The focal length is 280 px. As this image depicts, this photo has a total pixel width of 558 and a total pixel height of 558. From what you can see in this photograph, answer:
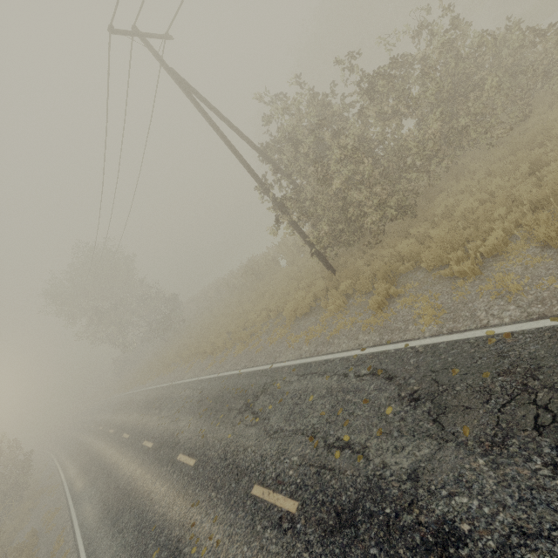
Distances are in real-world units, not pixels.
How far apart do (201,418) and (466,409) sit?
941cm

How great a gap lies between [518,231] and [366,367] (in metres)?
4.63

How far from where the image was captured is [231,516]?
6023 millimetres

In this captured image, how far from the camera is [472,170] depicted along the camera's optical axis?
1080 cm

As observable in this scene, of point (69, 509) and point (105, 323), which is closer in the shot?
point (69, 509)

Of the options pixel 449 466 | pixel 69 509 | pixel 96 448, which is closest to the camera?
pixel 449 466

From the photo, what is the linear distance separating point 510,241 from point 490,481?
5414mm

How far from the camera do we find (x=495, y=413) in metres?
3.99

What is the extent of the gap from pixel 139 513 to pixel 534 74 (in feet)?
64.7

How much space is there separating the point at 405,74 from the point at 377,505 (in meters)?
12.1

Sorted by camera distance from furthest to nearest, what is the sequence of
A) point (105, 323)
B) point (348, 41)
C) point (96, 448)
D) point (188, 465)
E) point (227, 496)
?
point (348, 41)
point (105, 323)
point (96, 448)
point (188, 465)
point (227, 496)

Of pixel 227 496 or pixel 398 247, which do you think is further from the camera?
pixel 398 247

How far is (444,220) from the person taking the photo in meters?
8.73

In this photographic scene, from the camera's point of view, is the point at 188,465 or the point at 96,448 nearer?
the point at 188,465

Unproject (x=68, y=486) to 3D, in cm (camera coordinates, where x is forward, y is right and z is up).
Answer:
(1775, -1340, -1317)

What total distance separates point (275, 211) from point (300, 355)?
6.45m

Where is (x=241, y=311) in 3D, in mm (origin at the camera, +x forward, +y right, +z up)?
(19734, -2621, -2313)

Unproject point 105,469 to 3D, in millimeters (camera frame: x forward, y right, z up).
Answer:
(14680, -9152, -10023)

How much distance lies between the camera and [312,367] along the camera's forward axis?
8250mm

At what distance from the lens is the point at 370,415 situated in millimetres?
5477

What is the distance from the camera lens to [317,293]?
12.1 metres

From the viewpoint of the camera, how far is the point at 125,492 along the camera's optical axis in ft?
35.3
